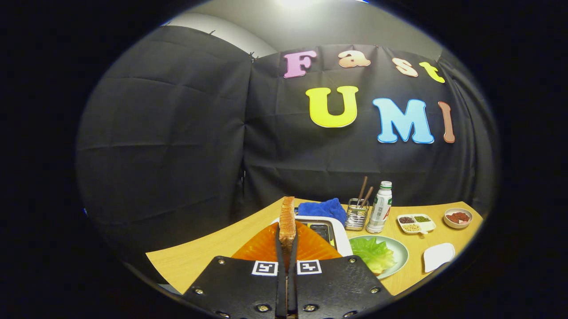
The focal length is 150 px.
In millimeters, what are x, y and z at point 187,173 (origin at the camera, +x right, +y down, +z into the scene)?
(-539, 51, 640)

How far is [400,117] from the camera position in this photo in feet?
1.849

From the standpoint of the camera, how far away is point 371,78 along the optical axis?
619 mm

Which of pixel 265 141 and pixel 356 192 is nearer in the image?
pixel 356 192

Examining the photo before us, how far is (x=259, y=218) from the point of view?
53.0 cm

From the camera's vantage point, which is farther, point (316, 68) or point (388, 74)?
point (316, 68)

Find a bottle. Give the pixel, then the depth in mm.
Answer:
[380, 207], 359 mm

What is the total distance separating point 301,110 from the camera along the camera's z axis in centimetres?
82.0

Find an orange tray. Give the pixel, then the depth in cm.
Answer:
(266, 245), 9.2 cm

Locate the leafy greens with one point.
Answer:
(372, 253)

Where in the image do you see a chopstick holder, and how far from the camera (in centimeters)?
[356, 215], 43.5 centimeters

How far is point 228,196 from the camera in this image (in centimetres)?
91.1

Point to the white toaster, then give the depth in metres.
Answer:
(326, 223), 0.222 metres

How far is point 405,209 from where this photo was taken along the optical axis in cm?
48.0

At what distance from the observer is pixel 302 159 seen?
835mm

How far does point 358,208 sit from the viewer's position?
425 mm

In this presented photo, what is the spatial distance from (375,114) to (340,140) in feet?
0.874

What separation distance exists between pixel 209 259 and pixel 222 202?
2.070 ft

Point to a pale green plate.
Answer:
[399,249]

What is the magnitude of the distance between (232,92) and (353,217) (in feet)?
3.583

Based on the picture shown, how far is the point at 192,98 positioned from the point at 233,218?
956mm

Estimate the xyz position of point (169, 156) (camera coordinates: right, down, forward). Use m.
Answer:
(-0.589, -0.049, 0.541)
